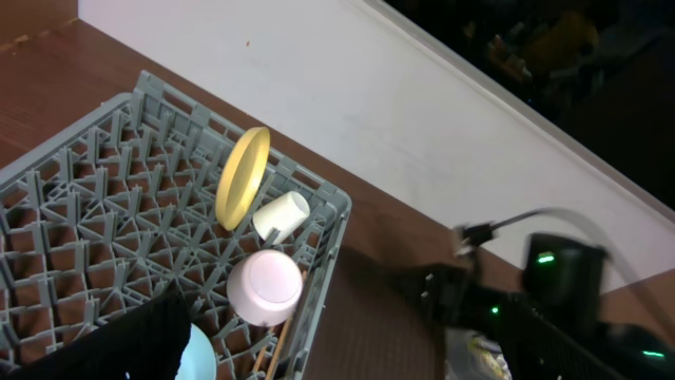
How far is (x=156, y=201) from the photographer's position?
59.4 cm

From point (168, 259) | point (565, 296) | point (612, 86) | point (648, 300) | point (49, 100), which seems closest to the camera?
point (565, 296)

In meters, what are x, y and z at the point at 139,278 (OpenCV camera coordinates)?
(-0.298, 0.130, 0.505)

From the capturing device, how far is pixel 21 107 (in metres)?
0.58

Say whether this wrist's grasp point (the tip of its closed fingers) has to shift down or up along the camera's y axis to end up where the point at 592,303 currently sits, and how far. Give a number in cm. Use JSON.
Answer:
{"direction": "down", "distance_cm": 7.5}

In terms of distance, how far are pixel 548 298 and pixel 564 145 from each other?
1.822 feet

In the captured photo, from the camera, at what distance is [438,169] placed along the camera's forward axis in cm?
85.8

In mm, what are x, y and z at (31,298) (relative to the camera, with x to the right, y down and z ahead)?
(-394, 137, 433)

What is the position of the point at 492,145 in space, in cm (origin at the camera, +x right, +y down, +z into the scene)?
(35.0, -10.4, 78.6)

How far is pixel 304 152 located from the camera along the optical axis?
874mm

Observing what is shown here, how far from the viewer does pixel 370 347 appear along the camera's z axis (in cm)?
64.2

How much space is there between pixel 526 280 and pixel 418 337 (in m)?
0.42

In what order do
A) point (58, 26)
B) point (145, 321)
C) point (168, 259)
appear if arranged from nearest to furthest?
point (145, 321)
point (168, 259)
point (58, 26)

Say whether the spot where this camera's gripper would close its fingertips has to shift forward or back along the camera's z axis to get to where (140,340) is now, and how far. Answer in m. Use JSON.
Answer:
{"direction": "back", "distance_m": 0.022}

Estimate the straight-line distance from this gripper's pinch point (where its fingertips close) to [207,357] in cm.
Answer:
38.9

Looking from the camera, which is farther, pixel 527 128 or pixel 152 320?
pixel 527 128

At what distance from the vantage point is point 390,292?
2.448 feet

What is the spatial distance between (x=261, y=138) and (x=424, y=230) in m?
0.54

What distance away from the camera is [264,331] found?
54.9cm

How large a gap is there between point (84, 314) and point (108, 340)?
495mm

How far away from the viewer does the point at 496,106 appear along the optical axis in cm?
72.2

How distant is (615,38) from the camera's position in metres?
0.79

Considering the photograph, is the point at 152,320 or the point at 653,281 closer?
the point at 152,320

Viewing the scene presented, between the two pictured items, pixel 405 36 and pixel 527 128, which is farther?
pixel 527 128

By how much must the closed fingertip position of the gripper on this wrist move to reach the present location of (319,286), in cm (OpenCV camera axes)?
(-3.4, 12.7, 47.8)

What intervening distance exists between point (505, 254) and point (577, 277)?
0.75 m

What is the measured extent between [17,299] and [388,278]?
2.034 feet
